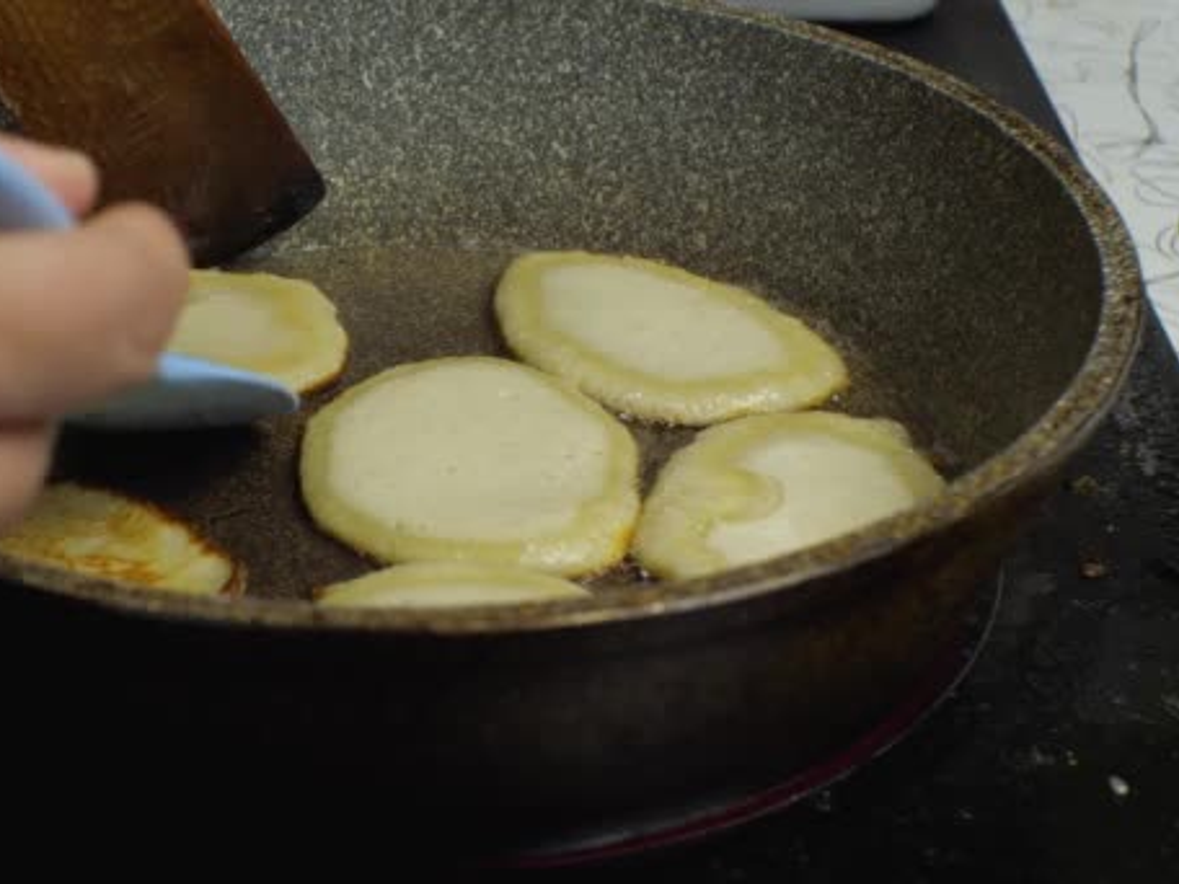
Guess the length of the pancake @ <663, 339>. Measure in cm.
Answer: 8.2cm
What depth does the camera see the pancake @ <663, 339> at? Measure in cm.
Answer: 57.6cm
